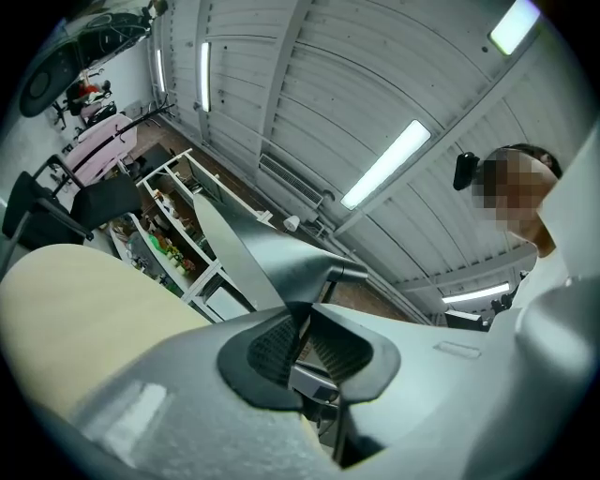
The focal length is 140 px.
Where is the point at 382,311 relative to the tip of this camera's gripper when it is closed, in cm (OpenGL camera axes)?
(168.2, -150.5, -244.8)

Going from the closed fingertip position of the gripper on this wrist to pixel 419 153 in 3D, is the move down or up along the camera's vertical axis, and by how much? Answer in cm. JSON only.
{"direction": "up", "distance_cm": 88.6}

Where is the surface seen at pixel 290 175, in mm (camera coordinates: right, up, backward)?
(-183, 979, -2113)

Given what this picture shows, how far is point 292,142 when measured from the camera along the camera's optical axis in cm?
188.3

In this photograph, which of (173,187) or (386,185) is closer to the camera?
(386,185)

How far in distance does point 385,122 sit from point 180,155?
9.929 feet

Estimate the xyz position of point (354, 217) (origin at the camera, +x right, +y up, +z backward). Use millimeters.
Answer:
(781, 296, -2002)

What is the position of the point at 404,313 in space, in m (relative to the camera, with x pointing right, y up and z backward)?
(2.447, -1.808, -2.706)

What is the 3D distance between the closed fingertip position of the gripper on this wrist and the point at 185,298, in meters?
1.72

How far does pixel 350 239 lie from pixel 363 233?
34.4 cm

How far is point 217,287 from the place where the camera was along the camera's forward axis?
68.56 inches

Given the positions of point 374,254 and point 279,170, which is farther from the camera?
point 374,254

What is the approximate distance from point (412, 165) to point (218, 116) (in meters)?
3.53

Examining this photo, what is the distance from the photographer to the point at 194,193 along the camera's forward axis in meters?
1.74

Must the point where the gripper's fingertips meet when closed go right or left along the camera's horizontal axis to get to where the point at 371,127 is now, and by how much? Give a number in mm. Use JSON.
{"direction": "right", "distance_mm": 746}

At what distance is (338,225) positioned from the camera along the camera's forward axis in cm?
258.1

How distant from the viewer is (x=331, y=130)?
1.48 metres

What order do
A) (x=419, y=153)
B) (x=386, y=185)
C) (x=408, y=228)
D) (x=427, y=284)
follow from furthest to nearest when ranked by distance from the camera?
(x=427, y=284) → (x=408, y=228) → (x=386, y=185) → (x=419, y=153)

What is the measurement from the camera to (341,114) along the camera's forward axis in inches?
50.23

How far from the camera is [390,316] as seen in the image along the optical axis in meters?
2.57

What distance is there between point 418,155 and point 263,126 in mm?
1977

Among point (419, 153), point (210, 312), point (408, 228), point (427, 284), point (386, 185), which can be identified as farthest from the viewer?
point (427, 284)

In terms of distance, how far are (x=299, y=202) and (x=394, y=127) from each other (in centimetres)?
165.7

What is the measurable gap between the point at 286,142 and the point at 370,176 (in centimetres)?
143.2

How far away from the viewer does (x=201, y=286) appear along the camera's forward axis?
1290 millimetres

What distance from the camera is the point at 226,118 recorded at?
6.980 feet
